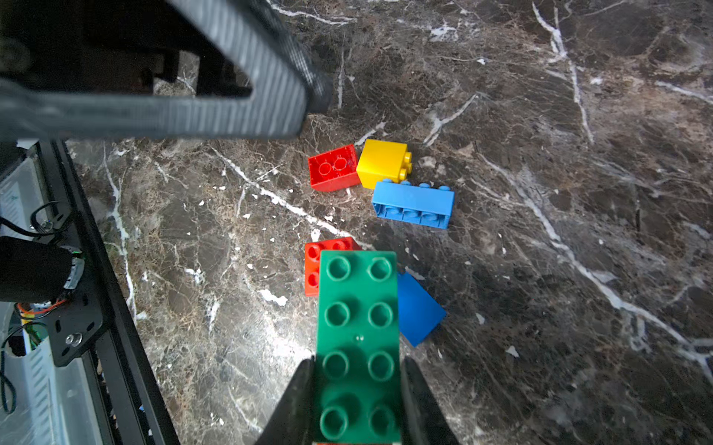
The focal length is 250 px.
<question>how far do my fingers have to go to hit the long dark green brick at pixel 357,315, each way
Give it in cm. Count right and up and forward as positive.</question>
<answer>[+0.1, +1.9, +0.7]</answer>
